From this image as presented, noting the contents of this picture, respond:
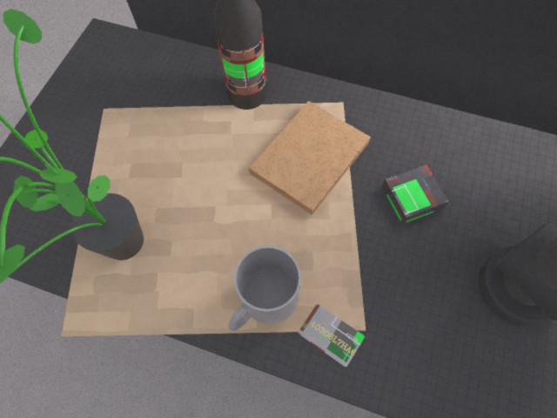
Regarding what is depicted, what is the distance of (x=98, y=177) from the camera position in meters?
0.547

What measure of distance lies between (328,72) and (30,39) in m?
0.732

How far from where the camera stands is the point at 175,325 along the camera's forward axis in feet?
2.156

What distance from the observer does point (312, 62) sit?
1.020m

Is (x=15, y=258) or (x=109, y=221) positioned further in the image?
(x=109, y=221)

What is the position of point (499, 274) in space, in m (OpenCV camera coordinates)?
(0.332, 0.099, 0.645)

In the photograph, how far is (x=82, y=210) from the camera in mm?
439

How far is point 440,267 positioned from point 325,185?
0.746 feet

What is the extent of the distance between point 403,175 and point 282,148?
21.4 centimetres

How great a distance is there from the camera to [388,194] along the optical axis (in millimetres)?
732

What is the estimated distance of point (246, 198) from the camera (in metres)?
0.745

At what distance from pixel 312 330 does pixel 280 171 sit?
0.268 meters

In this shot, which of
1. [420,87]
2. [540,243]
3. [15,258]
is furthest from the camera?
[420,87]

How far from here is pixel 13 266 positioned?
32.9cm

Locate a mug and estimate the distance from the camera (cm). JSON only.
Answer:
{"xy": [266, 286], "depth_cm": 67.5}

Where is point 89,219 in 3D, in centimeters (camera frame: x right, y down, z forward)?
(-28.2, 1.6, 64.0)

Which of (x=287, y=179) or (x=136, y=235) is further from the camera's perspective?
(x=287, y=179)

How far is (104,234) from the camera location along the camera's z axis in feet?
2.066
